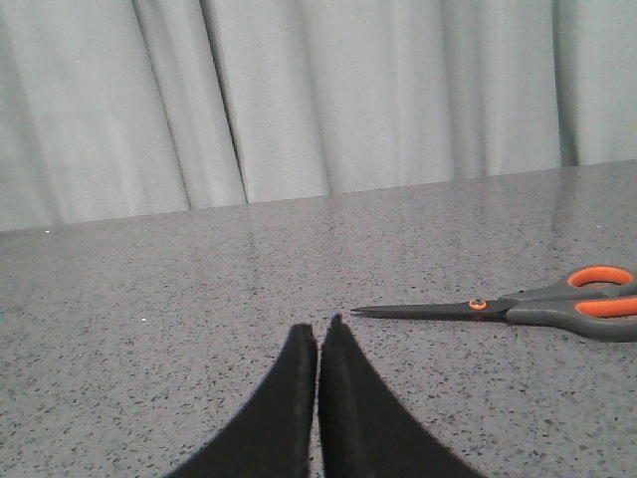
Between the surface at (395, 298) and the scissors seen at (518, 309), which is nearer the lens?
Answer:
The scissors seen at (518, 309)
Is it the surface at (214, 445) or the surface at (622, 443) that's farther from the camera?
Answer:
The surface at (622, 443)
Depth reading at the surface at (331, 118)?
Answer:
60.4cm
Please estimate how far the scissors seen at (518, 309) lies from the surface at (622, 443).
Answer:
9.9cm
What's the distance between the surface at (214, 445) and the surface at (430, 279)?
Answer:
31.9cm
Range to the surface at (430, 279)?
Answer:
37.0cm
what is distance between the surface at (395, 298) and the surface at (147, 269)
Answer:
23.5cm
